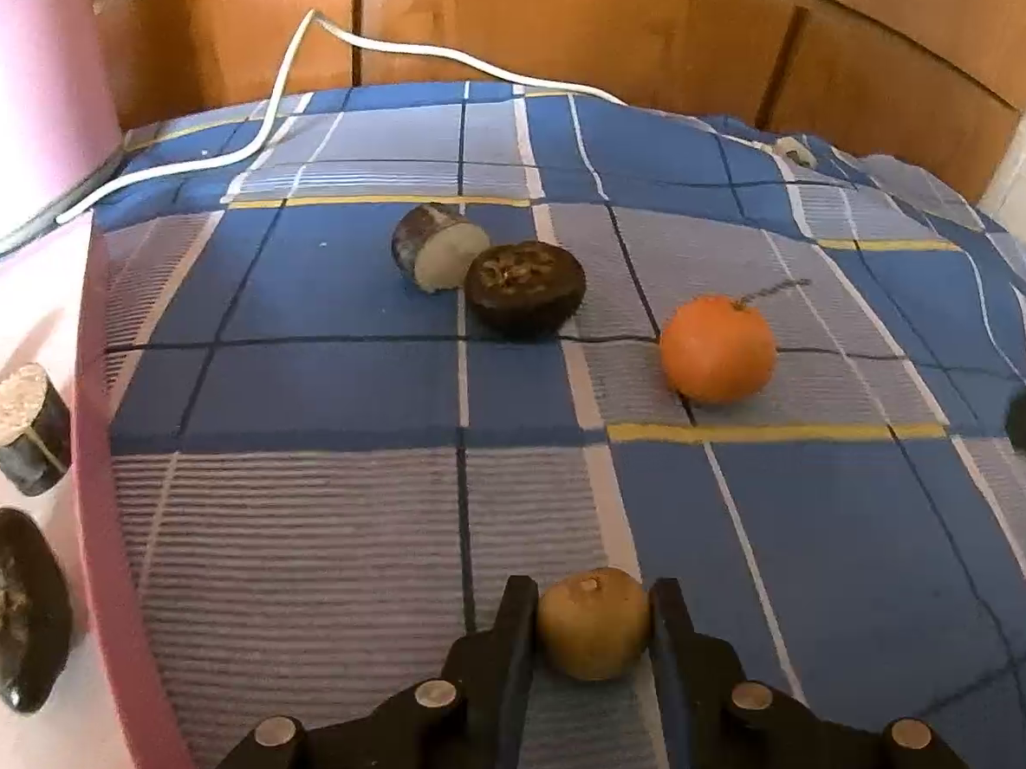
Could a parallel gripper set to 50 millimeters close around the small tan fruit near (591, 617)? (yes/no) Yes.
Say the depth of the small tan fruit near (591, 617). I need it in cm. 10.3 centimeters.
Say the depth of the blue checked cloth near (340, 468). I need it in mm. 140 millimeters.
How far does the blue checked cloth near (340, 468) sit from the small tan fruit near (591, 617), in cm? 8.5 centimeters.
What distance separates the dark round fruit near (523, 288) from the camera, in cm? 17.6 centimeters.
